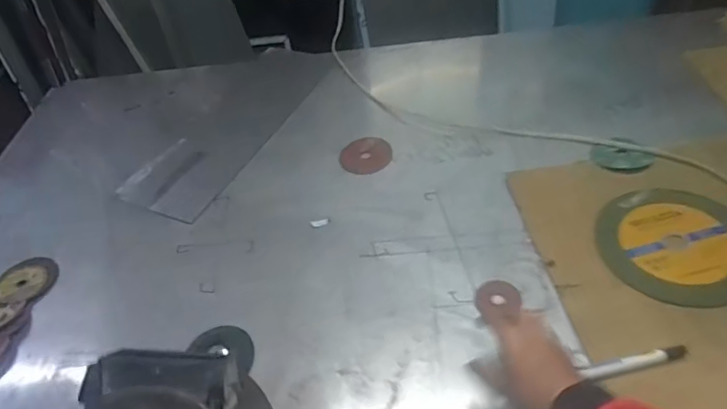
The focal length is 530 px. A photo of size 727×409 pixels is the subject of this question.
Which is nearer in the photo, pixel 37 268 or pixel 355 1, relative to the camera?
pixel 37 268

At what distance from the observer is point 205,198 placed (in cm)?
94.0

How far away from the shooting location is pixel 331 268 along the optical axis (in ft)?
2.630

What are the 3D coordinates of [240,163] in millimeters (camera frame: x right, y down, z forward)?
(-229, -77, 993)

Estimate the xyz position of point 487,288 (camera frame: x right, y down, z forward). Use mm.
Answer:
(174, 118, 745)

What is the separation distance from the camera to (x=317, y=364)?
0.696 metres

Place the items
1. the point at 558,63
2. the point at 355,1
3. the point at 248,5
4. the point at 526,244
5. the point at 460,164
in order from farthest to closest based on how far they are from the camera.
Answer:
the point at 248,5, the point at 355,1, the point at 558,63, the point at 460,164, the point at 526,244

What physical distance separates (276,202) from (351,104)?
0.924ft

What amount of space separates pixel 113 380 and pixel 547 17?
4.631 feet

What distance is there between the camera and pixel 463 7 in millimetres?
1477

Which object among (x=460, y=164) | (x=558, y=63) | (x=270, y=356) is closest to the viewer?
(x=270, y=356)

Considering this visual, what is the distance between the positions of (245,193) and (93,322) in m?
0.310

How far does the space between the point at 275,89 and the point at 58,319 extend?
61.0cm

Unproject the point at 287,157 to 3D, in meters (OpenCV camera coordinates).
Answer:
(-0.141, -0.086, 0.985)

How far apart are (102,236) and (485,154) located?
2.206 feet

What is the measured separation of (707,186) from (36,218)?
43.66 inches

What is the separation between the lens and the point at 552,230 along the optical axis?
2.614ft

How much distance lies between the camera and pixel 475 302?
2.399 ft

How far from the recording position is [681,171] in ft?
2.710

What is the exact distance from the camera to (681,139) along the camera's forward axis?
37.24 inches

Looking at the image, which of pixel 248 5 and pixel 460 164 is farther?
pixel 248 5

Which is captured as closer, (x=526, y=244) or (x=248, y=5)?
(x=526, y=244)

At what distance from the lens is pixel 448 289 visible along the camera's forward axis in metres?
0.751
